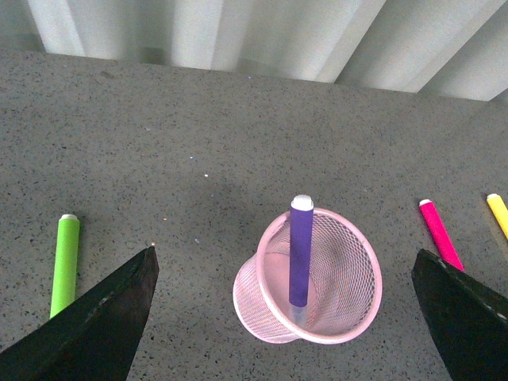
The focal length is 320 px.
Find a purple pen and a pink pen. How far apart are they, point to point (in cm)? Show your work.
Purple pen: pixel (302, 205), depth ≈ 20.4 cm
Pink pen: pixel (436, 226), depth ≈ 37.4 cm
Gap in the image plane ≈ 18.9 cm
Depth gap = 37.4 - 20.4 = 17.0 cm
Distance = √(gap in the image plane² + depth gap²) = √(18.9² + 17.0²) = 25.4 cm
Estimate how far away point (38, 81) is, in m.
0.337
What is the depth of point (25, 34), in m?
0.376
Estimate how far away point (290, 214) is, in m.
0.211
